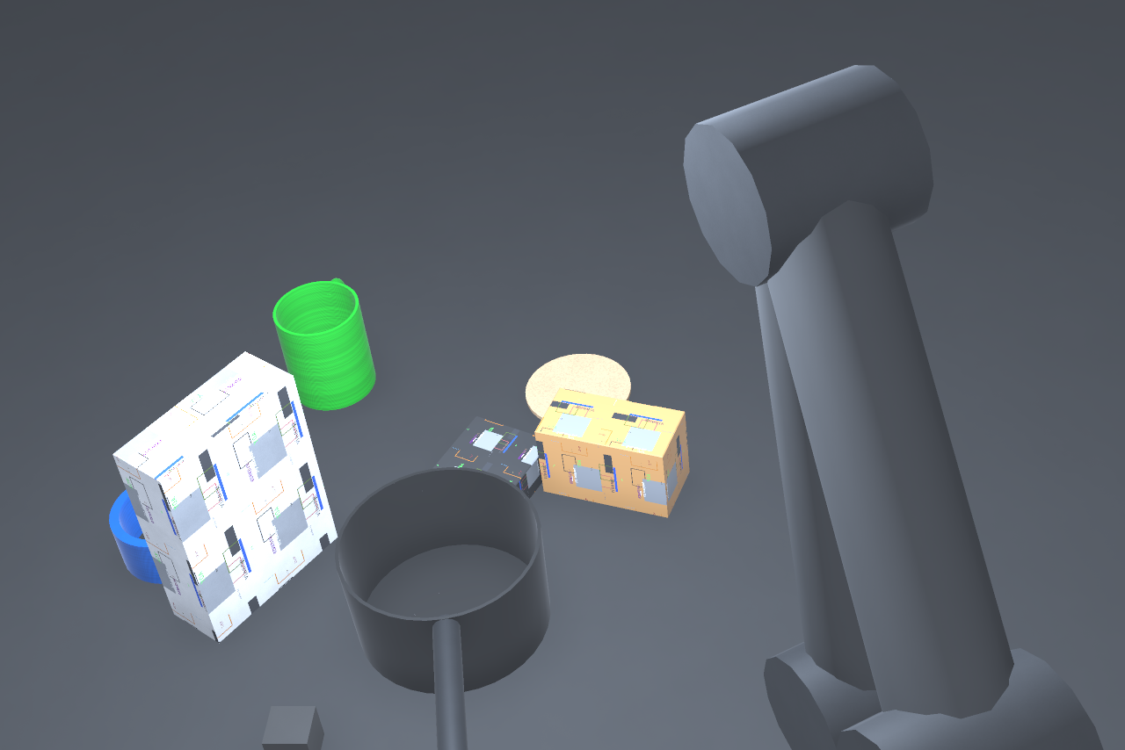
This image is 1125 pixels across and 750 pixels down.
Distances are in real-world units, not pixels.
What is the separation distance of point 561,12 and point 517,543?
953 mm

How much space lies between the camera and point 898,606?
848 mm

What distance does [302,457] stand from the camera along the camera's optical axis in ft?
4.793

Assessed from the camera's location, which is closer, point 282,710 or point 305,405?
point 282,710

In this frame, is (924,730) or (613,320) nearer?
(924,730)

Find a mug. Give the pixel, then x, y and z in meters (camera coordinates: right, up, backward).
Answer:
(329,355), at (-0.222, 0.019, -1.628)

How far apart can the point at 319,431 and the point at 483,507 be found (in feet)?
0.817

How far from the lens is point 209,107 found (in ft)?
6.961

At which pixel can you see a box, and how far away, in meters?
(228,494), 1.402 meters

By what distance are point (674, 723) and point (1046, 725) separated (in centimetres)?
55.2

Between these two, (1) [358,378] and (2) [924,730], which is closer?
(2) [924,730]

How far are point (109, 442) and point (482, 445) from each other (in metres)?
0.386

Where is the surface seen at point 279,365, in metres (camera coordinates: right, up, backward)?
(-0.286, 0.009, -1.732)

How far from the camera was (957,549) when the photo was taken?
85.3 cm

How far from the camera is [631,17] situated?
2182mm

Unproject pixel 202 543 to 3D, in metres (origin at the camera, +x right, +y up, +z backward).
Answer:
(-0.294, -0.138, -1.398)

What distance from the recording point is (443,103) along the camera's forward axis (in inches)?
81.64

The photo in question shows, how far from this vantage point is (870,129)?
88.5 cm

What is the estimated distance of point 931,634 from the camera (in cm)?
84.1
